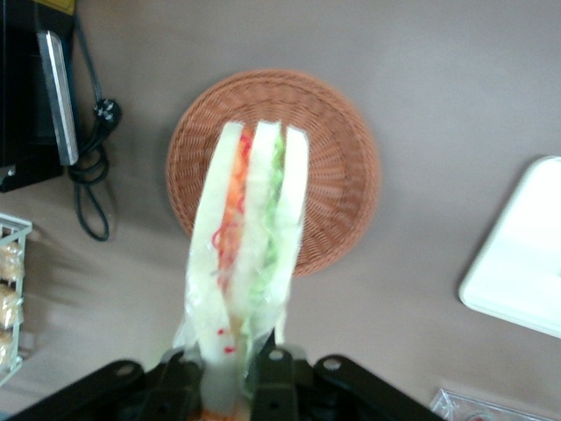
### Find the distance between the point at column 138, row 334 and the sandwich seen at column 249, row 254. Roughly is fine. Spell it out.
Fifty-eight centimetres

### Find the distance between the point at column 313, row 335 and the basket seen at column 343, row 157. Roughly is fine. Spell it out.
Thirty-two centimetres

### Find the distance between the point at column 524, row 165 and the point at column 180, row 234. Roughly is fine. Spell it out.
Fifty-three centimetres

